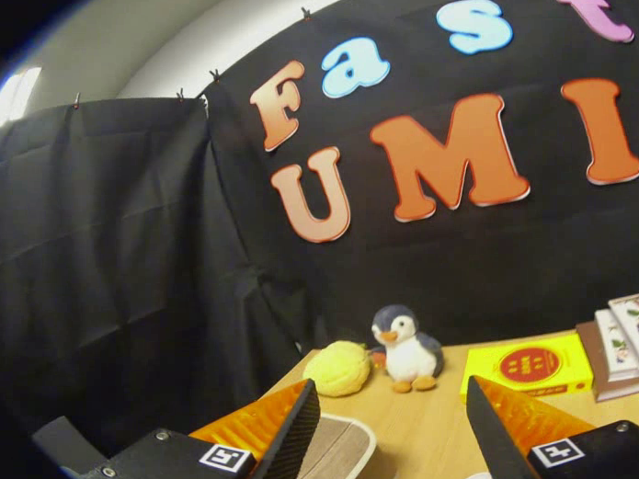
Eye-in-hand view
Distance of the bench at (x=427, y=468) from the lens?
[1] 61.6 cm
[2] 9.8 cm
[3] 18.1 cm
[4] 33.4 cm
4
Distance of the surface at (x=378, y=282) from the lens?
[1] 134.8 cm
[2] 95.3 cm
2
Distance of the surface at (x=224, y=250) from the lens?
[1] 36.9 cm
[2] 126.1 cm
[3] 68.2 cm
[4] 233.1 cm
2
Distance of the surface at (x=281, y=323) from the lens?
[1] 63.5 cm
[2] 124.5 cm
2
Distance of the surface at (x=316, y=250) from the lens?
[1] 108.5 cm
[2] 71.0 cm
1
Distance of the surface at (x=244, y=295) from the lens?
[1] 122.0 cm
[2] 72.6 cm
1
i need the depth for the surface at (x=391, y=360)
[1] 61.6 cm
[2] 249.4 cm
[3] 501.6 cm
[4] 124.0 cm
1
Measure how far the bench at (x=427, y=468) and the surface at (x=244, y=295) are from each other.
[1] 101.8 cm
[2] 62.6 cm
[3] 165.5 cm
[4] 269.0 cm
1
